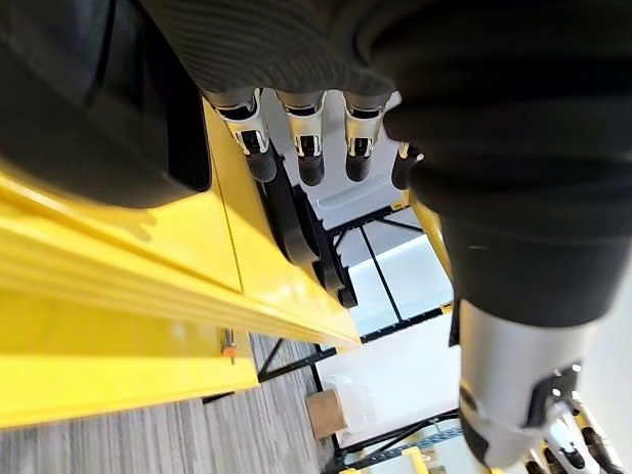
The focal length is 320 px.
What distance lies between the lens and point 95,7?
0.216 metres

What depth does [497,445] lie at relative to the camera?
7.2 cm

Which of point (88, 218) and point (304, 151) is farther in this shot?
point (304, 151)

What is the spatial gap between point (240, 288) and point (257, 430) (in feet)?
3.906

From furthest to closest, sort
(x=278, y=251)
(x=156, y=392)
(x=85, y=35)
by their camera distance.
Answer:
(x=156, y=392)
(x=278, y=251)
(x=85, y=35)

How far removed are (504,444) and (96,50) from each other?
28.2 centimetres

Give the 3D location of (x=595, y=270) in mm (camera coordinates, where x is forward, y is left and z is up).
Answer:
(52, -47, -6)

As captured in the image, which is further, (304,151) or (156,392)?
(156,392)

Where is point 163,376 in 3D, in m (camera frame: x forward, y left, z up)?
(0.644, 0.308, -0.283)

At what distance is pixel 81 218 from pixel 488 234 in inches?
6.30

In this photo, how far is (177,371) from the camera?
27.12 inches

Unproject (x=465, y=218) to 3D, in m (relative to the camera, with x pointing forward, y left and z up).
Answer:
(0.059, -0.028, 0.003)

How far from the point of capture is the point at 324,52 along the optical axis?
7.7 centimetres

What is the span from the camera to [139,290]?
18.4cm

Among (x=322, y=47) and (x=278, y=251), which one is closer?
(x=322, y=47)

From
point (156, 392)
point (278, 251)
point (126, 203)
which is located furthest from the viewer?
point (156, 392)

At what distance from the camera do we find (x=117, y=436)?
0.703 meters

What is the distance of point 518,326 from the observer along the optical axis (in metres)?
0.060

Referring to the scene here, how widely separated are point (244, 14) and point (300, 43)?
1.3 cm

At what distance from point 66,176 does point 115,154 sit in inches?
0.88

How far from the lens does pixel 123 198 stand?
0.538 ft

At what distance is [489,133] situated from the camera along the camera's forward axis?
0.050 metres
